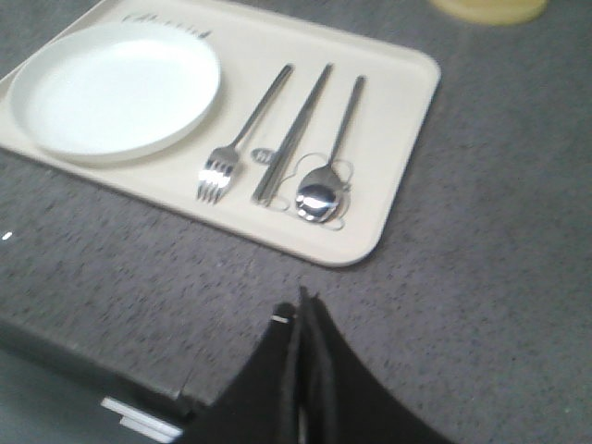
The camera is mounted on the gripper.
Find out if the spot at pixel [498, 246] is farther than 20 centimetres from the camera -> Yes
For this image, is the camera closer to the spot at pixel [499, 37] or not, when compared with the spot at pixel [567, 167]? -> No
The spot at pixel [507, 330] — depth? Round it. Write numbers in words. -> Thirty centimetres
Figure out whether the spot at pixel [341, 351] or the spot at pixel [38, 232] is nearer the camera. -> The spot at pixel [341, 351]
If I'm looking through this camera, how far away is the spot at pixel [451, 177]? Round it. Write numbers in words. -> Thirty-eight centimetres
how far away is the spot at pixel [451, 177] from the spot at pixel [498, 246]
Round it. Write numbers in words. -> Seven centimetres
